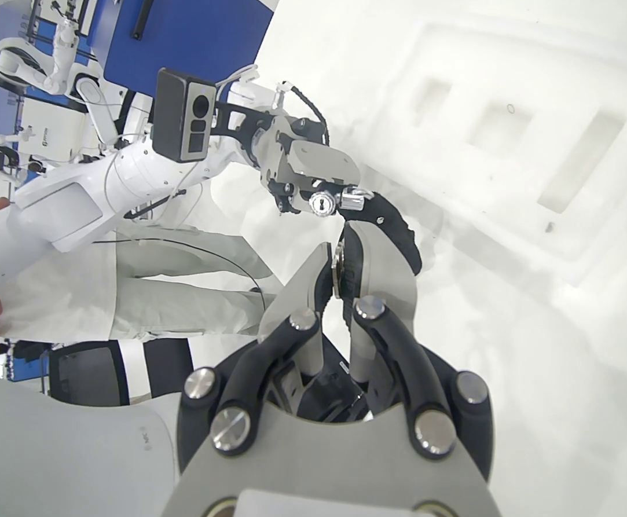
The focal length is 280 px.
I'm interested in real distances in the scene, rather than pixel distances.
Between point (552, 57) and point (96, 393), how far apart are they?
184.1cm

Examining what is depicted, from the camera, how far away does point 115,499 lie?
32.6 cm

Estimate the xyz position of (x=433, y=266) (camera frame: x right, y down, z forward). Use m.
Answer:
(0.153, 0.011, 0.343)

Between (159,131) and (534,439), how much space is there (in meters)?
0.454

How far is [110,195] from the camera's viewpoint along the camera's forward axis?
39.9cm

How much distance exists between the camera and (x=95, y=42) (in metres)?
0.922

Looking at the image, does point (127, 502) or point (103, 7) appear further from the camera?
point (103, 7)

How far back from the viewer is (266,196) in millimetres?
564

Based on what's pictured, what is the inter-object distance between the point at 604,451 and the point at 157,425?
568 millimetres

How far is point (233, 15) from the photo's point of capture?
81.2cm

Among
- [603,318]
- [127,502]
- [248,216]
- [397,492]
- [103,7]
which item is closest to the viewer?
[397,492]

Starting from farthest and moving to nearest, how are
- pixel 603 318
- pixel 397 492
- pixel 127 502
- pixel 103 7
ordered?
pixel 103 7 > pixel 127 502 > pixel 603 318 > pixel 397 492

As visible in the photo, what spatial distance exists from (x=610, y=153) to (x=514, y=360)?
215 mm

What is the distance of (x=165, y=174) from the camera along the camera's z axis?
371 mm

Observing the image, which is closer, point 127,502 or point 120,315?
point 127,502

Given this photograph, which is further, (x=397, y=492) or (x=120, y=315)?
(x=120, y=315)

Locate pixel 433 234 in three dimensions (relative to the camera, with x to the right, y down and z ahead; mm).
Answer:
(154, -29, 342)

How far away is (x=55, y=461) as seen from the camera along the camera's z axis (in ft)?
0.987

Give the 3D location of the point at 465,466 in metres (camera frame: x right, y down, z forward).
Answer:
(0.029, 0.039, 0.051)

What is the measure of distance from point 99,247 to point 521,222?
95.3cm

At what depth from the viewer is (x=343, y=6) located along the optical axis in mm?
442

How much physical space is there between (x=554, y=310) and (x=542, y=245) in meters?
0.073

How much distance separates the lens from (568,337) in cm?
25.4
